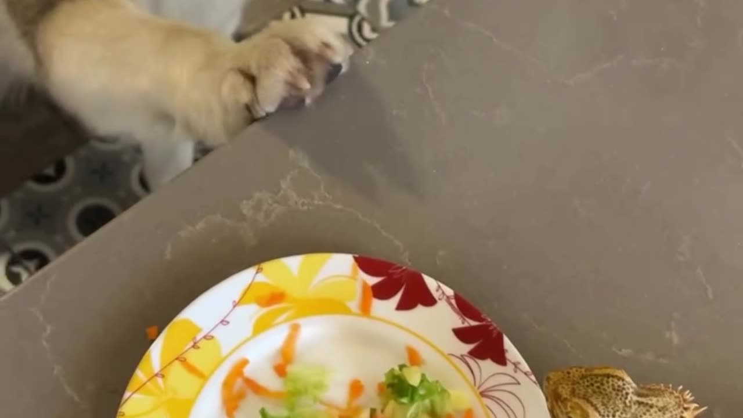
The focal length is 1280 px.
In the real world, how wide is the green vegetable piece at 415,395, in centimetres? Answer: approx. 2.8 cm
